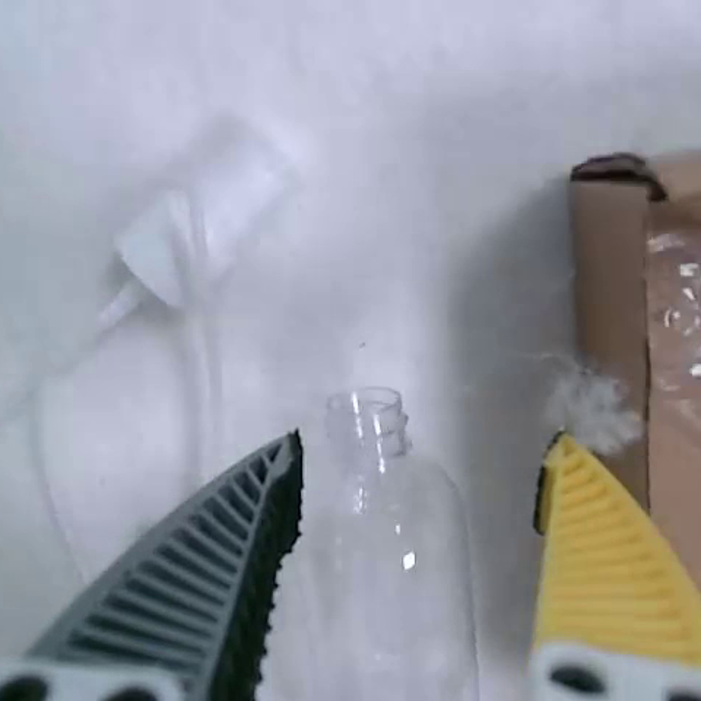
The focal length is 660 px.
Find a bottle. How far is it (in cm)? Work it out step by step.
Position in the image: (390, 598)
Edge pixels: (312, 552), (467, 541)
Size in pixels = √((467 − 312)² + (552 − 541)²) = 155 px
True size ≈ 4.3 cm
Distance from the camera = focal length × true size / size in pixels = 660 × 4.3 / 155 = 18.3 cm
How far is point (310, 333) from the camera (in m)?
0.172
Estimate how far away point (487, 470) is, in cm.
18.0
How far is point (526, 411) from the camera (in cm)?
17.6
